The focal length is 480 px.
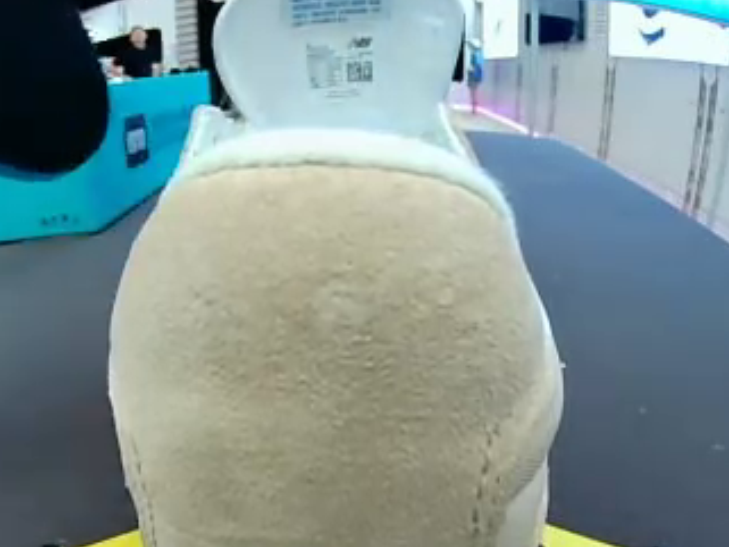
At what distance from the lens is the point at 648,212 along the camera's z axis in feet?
1.576

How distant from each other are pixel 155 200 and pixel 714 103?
385.7 cm

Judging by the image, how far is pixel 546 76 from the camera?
17.586ft

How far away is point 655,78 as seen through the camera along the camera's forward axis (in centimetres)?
346.8

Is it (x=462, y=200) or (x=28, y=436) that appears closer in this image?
(x=462, y=200)

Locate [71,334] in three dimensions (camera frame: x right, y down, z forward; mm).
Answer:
(-170, 30, 241)

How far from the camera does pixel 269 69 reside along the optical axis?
12.2cm

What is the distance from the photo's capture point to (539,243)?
366mm

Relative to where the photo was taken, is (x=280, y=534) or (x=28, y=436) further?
(x=28, y=436)

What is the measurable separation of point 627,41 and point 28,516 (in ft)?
16.709

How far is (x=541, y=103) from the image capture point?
5.494m

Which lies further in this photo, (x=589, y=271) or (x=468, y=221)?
(x=589, y=271)

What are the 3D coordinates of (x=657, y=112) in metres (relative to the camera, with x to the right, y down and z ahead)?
(2.569, -1.524, 3.535)

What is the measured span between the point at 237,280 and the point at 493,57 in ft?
22.286

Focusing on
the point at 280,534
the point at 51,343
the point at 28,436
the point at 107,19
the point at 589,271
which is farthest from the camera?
the point at 107,19

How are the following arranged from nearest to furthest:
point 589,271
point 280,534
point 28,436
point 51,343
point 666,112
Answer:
point 280,534 < point 28,436 < point 51,343 < point 589,271 < point 666,112

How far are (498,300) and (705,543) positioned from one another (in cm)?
14.4

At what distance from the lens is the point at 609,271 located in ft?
1.066

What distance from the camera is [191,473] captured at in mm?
59

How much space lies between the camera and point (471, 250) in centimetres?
6.3

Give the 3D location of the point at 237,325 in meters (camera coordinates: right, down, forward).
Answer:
(-0.016, 0.006, 0.060)

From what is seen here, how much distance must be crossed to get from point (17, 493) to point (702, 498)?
0.266 m

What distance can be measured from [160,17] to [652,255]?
7.700m
